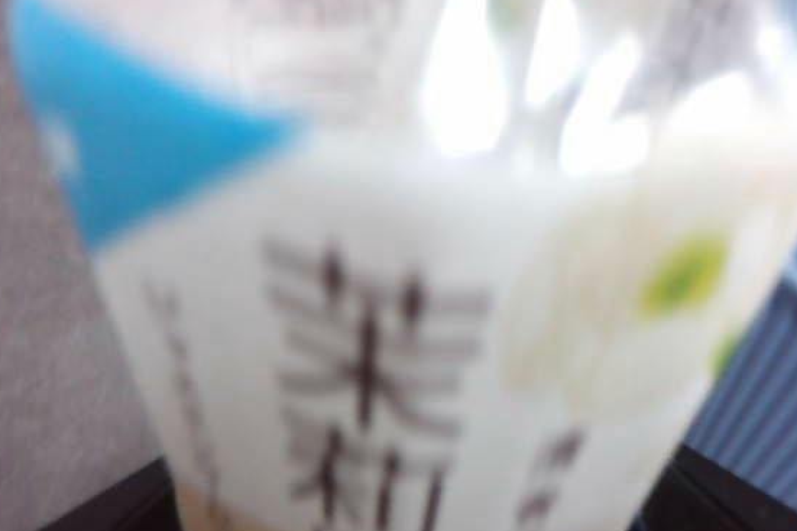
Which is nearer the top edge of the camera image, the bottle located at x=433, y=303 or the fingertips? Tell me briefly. The bottle located at x=433, y=303 is nearer the top of the camera image than the fingertips.
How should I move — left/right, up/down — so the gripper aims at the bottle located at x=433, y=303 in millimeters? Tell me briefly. Shift 0 mm left and 33 mm up.
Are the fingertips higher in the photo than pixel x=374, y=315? No.
